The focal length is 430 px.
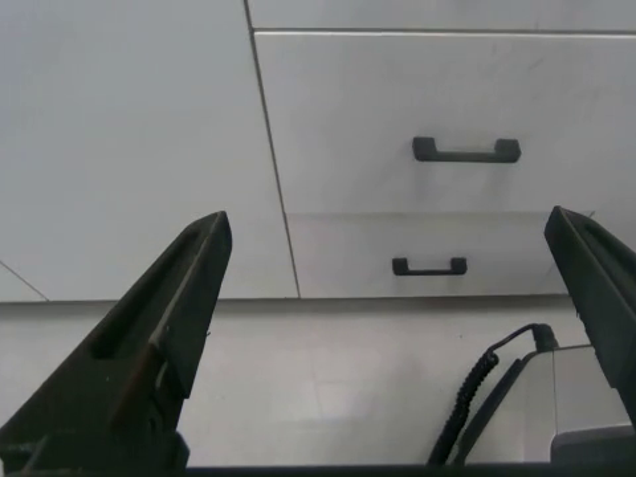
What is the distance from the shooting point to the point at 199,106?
0.40 m

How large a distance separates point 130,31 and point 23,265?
42.5 centimetres

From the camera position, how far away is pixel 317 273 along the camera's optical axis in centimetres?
60.9

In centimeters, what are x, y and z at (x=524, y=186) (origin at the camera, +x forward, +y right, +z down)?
(45.8, 22.7, -5.8)

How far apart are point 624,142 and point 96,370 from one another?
0.49m

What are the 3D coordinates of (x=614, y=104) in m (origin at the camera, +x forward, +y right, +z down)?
(0.371, 0.271, -0.124)

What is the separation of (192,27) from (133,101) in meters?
0.10

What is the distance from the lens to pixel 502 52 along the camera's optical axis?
341 mm

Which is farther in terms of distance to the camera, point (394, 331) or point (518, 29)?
point (394, 331)

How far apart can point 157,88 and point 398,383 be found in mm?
532

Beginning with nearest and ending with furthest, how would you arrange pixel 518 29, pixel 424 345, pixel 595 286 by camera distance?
pixel 595 286
pixel 518 29
pixel 424 345

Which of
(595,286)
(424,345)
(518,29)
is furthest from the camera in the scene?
(424,345)

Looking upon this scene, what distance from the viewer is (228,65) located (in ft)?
1.21

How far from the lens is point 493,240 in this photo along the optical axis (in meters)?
0.54

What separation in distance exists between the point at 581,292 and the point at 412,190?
0.38 metres

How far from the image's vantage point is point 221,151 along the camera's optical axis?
44.3 centimetres

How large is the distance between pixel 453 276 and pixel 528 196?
0.568 ft

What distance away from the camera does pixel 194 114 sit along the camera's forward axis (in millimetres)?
409

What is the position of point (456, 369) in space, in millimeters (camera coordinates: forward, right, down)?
(682, 224, 212)

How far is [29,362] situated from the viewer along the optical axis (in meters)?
0.73

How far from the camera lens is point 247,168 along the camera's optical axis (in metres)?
0.46

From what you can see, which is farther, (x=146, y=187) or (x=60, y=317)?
(x=60, y=317)

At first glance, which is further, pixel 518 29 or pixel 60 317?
pixel 60 317
